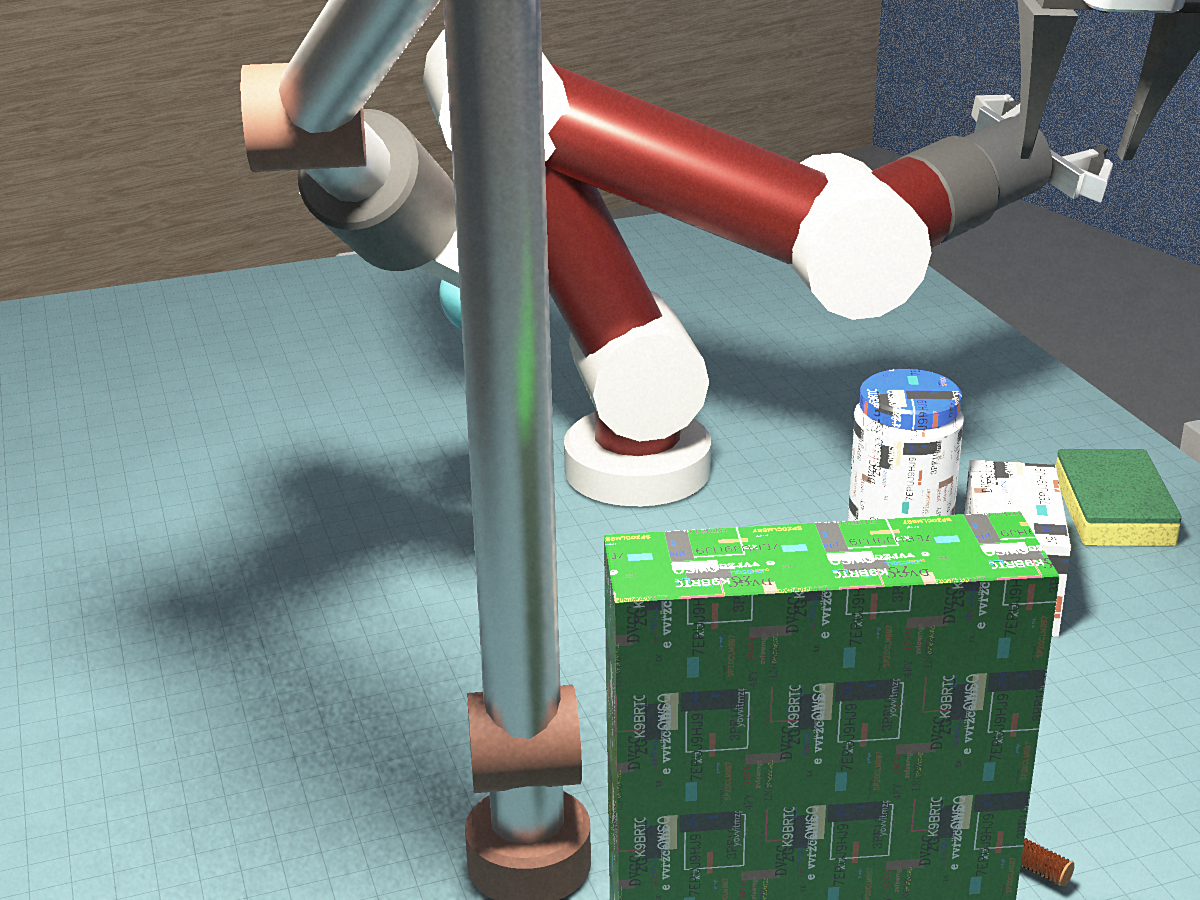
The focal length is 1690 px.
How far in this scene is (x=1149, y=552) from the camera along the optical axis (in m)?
1.247

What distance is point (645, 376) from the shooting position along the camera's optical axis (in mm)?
1269

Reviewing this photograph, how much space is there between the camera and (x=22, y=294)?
3681 millimetres

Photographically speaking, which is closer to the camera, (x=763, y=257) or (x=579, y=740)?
(x=579, y=740)

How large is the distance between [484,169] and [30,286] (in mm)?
3191

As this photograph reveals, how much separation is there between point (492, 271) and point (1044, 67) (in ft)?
1.081

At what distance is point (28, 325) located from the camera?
1.643m

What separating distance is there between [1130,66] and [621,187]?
328.5 centimetres

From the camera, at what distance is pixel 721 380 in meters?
1.513

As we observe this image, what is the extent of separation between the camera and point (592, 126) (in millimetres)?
1161

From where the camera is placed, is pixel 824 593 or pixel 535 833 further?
pixel 535 833

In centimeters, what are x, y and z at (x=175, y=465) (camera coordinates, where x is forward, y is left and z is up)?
(138.8, 34.9, -1.3)

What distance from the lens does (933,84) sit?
184.58 inches

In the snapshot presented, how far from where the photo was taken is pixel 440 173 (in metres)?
0.968

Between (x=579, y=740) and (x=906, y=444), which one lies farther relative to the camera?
(x=906, y=444)

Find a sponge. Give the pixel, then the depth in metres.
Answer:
(1117,498), 1.265 metres

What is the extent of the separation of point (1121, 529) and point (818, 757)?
1.818 ft

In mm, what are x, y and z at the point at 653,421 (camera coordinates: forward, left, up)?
(1288, -41, 22)
